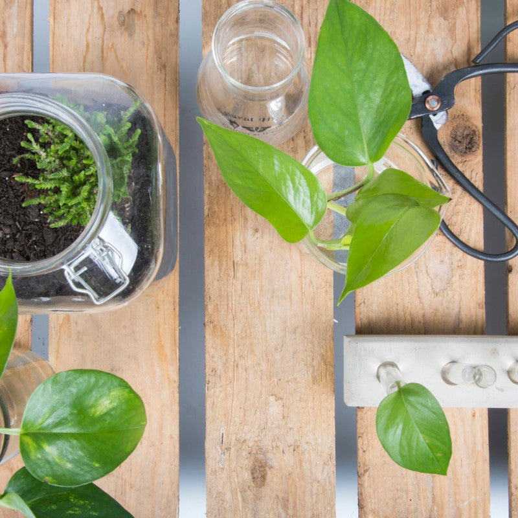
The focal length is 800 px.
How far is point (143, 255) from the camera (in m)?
0.549
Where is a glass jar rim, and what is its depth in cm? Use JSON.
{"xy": [417, 155], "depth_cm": 58.2}
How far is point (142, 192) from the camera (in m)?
0.542
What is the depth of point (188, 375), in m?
0.804
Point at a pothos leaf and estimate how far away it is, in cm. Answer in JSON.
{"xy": [389, 226], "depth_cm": 43.3}
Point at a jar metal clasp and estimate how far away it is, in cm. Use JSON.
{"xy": [98, 272], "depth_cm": 52.8}
